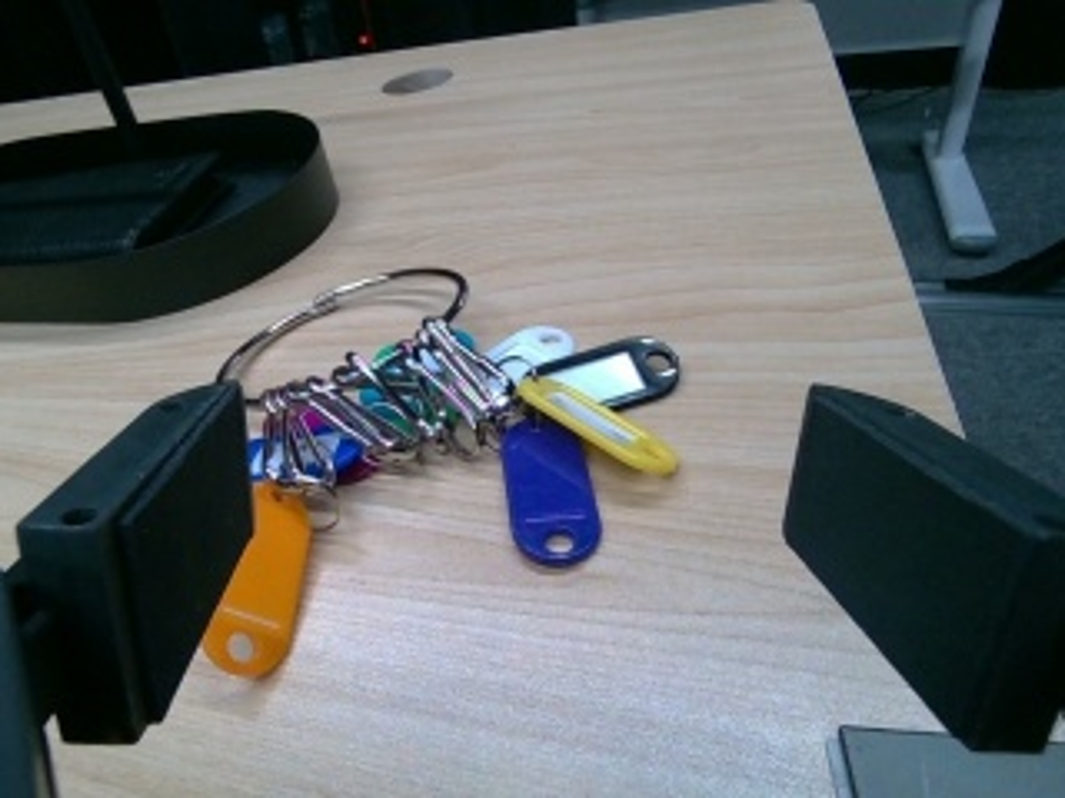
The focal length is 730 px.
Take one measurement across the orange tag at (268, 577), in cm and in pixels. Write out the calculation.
Real span ≈ 4.6 cm
Edges: (236, 674), (296, 495)
Span in the image = sqrt((296 - 236)^2 + (674 - 495)^2) = 189 px
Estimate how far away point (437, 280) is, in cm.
28.1
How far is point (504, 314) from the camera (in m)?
0.255
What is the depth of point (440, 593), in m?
0.170
